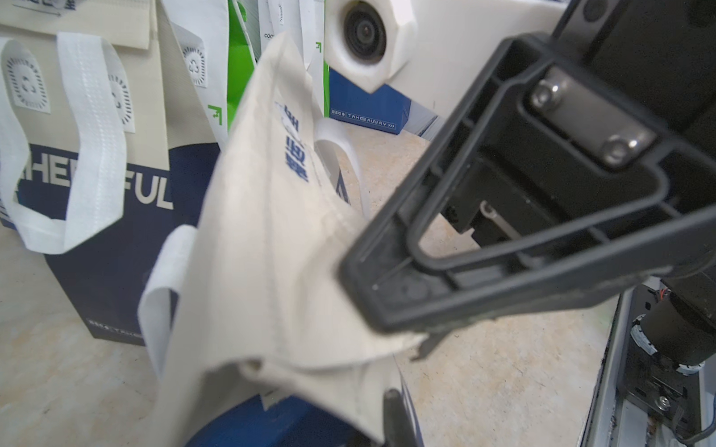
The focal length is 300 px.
nearer of the point at column 549, row 85 and the point at column 92, row 95:
the point at column 549, row 85
lens-to-point at column 96, row 207 distance:
7 in
depth at the point at column 81, row 182:
7 in
which nearer the point at column 545, row 126 or the point at column 43, row 288:
the point at column 545, row 126
the point at column 160, row 109 distance from the point at column 81, row 182:
2 in
